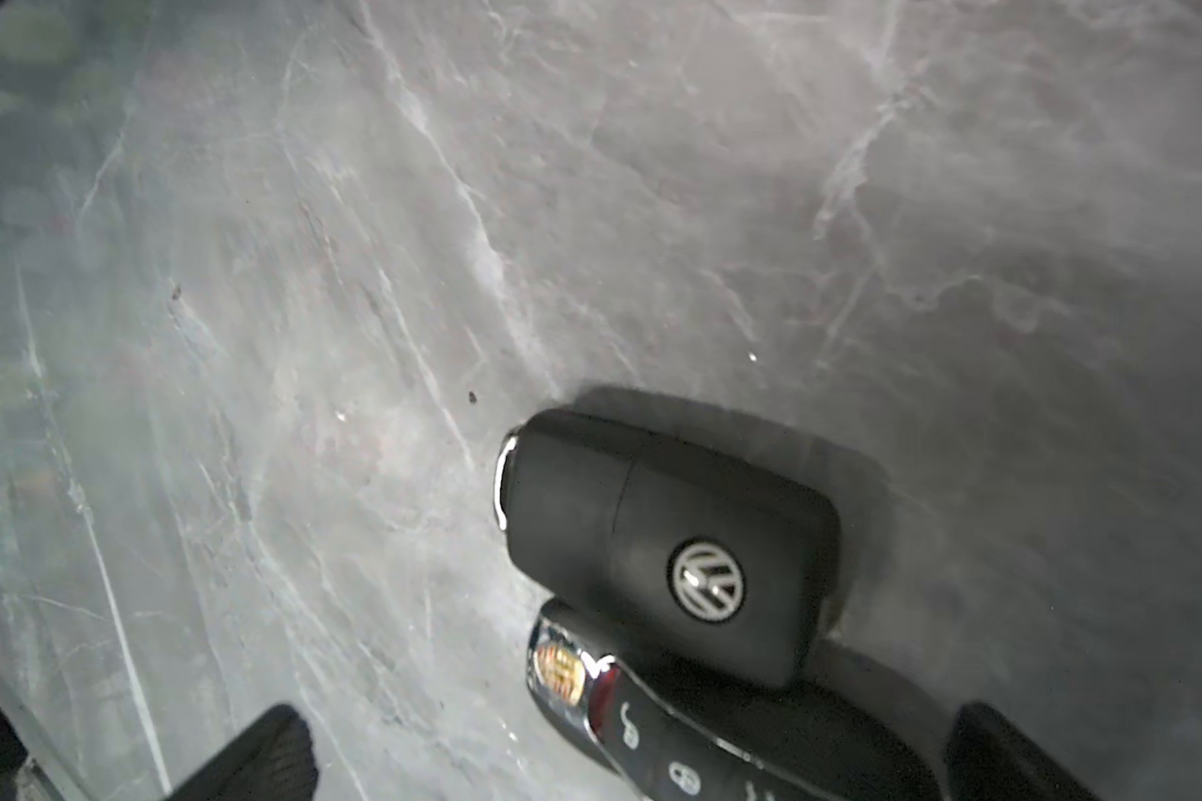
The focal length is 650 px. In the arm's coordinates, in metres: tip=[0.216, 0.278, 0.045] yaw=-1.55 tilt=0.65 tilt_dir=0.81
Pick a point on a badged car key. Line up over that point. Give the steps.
Badged car key: pixel (668, 550)
Where the gripper would land: (658, 687)
Error right in the picture: about 0.002 m
Error up in the picture: about 0.023 m
Picture right, in the arm's axes = (cos(yaw), sin(yaw)) = (cos(-1.55), sin(-1.55)) = (0.021, -1.000)
Picture up, in the arm's axes = (-sin(yaw), cos(yaw)) = (1.000, 0.021)
Move = error right * picture right + error up * picture up = 0.002 * (0.021, -1.000) + 0.023 * (1.000, 0.021) = (0.023, -0.002) m
Target = tip + move = (0.216, 0.278) + (0.023, -0.002) = (0.239, 0.276) m
Distance to move = sqrt(0.023^2 + (-0.002)^2) = 0.023 m
Lined up already (within 0.02 m)? 0.023 >= 0.02, so no
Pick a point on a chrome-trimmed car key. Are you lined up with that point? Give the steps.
Chrome-trimmed car key: pixel (738, 789)
Where the gripper would land: (658, 687)
Error right in the picture: about 0.015 m
Error up in the picture: about -0.010 m
Picture right, in the arm's axes = (cos(yaw), sin(yaw)) = (cos(-1.55), sin(-1.55)) = (0.021, -1.000)
Picture up, in the arm's axes = (-sin(yaw), cos(yaw)) = (1.000, 0.021)
Move = error right * picture right + error up * picture up = 0.015 * (0.021, -1.000) + (-0.010) * (1.000, 0.021) = (-0.010, -0.015) m
Target = tip + move = (0.216, 0.278) + (-0.010, -0.015) = (0.206, 0.263) m
Distance to move = sqrt((-0.010)^2 + (-0.015)^2) = 0.018 m
Lined up (within 0.02 m)? 0.018 < 0.02, so yes
